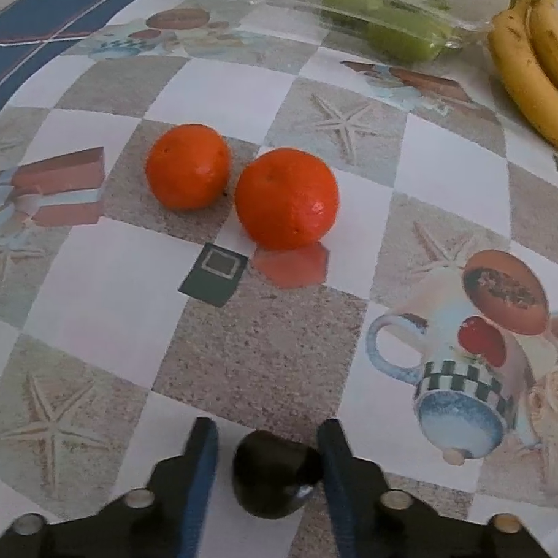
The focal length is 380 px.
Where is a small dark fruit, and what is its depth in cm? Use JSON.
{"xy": [271, 474], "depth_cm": 10.6}
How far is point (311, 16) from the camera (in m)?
0.22
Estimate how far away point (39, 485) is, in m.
0.12
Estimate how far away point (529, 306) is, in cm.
14.7
